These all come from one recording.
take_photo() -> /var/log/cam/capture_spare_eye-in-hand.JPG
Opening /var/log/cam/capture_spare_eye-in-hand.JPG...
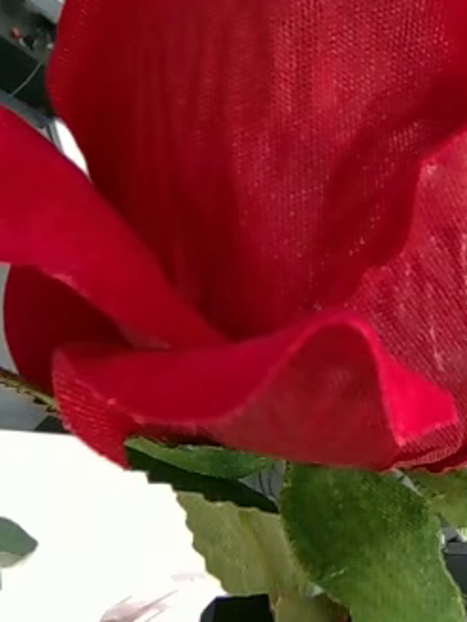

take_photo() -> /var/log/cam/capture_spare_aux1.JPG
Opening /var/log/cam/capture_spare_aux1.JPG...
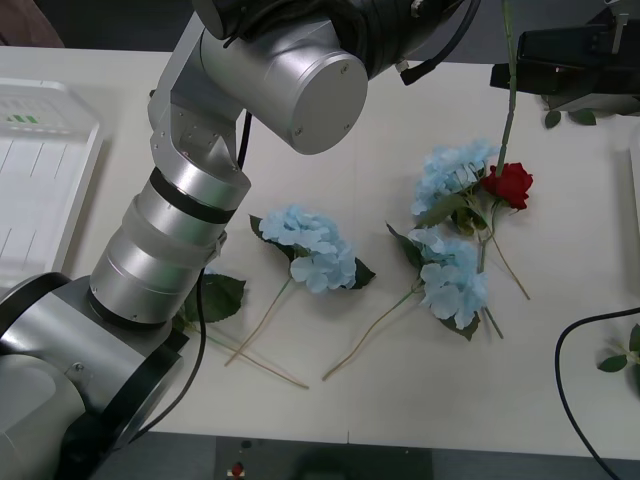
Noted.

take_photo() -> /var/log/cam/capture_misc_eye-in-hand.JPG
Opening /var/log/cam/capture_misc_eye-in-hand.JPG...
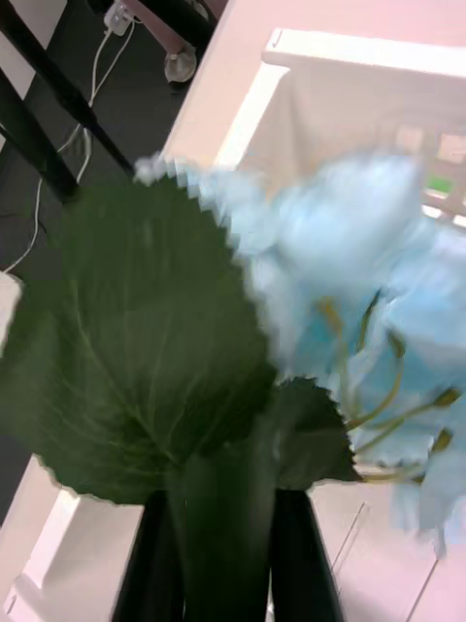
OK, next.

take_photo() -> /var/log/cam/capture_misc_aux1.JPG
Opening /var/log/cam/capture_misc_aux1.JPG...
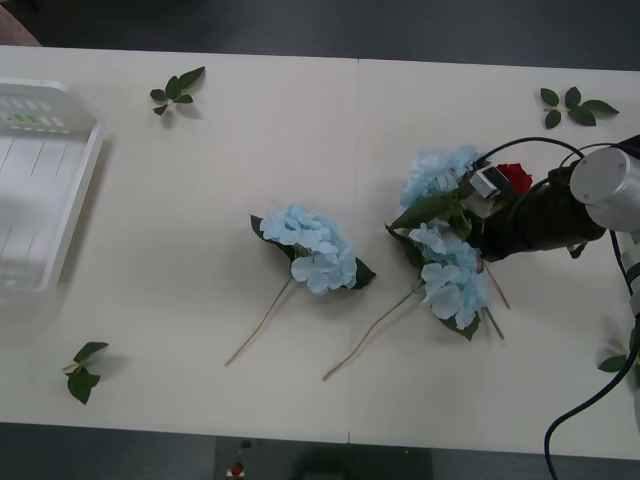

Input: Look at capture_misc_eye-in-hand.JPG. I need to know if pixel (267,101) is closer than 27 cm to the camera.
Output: yes
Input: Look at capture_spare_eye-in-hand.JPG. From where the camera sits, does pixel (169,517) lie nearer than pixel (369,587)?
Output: no
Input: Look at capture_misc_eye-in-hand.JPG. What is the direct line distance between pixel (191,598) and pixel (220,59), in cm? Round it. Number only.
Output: 43
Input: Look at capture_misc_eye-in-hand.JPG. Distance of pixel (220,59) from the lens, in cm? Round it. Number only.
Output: 37
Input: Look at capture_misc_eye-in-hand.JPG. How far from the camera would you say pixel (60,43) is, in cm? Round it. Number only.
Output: 164
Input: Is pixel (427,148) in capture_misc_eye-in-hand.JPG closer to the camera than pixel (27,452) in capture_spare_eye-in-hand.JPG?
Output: yes
